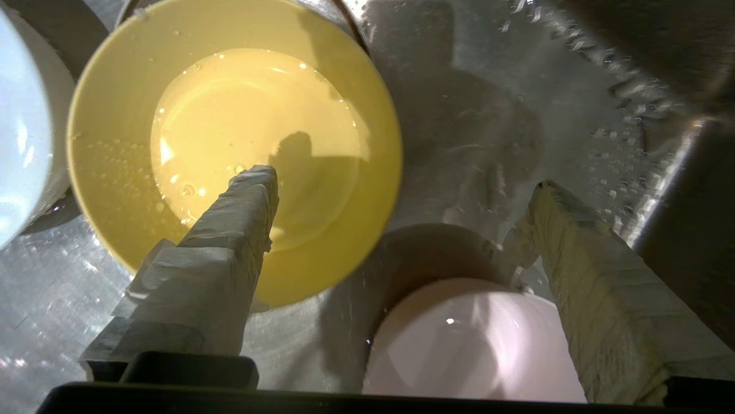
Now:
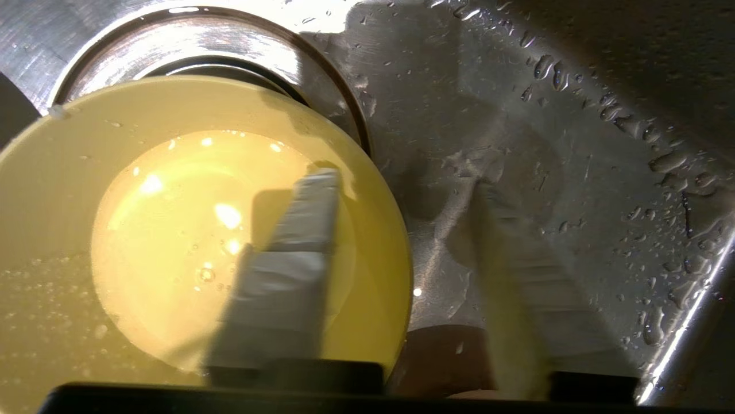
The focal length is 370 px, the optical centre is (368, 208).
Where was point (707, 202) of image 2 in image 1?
[661, 126]
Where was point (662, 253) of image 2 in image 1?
[621, 169]
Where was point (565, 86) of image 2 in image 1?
[536, 18]
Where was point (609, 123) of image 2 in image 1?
[574, 52]
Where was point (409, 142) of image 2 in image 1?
[402, 65]
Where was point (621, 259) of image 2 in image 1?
[584, 173]
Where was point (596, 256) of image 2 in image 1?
[563, 170]
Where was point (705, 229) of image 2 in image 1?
[659, 149]
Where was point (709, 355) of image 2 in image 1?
[657, 255]
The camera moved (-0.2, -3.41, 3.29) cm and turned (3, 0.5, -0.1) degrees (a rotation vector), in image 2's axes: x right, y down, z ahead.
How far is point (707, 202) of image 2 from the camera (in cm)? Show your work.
In image 1: (661, 126)
Lens distortion: small
Without the rotation = (661, 126) rotated by (-3, -0.5, 0.1) degrees = (653, 147)
Shift in y = 147 - 202 = -55 px
Pixels from centre = 147 - 208 = -61 px
Depth = (focal length · move down - pixels from centre · move ahead) / shift = (370 · (-3.41) - (-61) · 3.29) / (-55) = (-1261.7 - (-200.69)) / (-55) = -1061.01 / (-55) = 19.3 cm
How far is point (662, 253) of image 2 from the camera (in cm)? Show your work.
In image 1: (621, 169)
Lens distortion: small
Without the rotation = (621, 169) rotated by (-3, -0.5, 0.1) degrees = (615, 189)
Shift in y = 189 - 253 = -64 px
Pixels from centre = 189 - 208 = -19 px
Depth = (focal length · move down - pixels from centre · move ahead) / shift = (370 · (-3.41) - (-19) · 3.29) / (-64) = (-1261.7 - (-62.51)) / (-64) = -1199.19 / (-64) = 18.7 cm
